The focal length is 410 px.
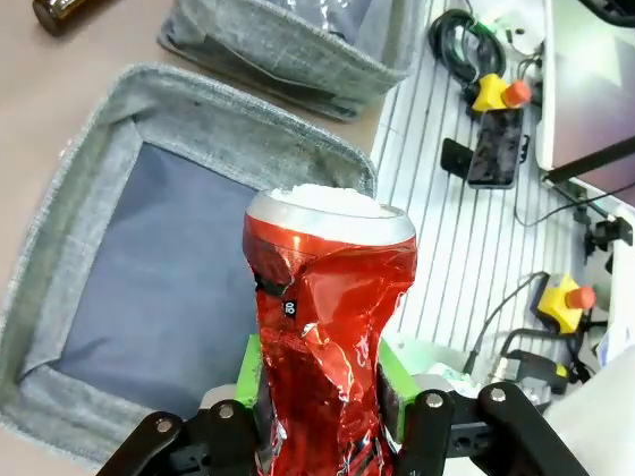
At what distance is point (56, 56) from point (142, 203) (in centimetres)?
18.4

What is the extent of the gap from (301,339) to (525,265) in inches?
25.48

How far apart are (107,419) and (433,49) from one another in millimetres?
727

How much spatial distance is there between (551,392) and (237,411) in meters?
0.675

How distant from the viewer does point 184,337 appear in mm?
317

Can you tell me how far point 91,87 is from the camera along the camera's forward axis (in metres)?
0.325

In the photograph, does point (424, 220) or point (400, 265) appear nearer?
point (400, 265)

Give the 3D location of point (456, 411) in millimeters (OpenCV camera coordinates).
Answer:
(38, 47, 100)

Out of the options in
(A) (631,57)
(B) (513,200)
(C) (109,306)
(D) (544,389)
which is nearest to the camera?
(C) (109,306)

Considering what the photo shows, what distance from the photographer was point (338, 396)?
113mm

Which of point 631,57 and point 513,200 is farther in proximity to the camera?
point 631,57

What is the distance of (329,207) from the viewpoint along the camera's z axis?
0.123 meters

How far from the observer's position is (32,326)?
259 mm

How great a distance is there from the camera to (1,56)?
0.966ft

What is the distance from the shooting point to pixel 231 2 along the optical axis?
0.278m

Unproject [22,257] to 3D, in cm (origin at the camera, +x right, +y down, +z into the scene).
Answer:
(-18.5, 1.1, 21.1)

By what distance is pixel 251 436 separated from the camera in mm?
94
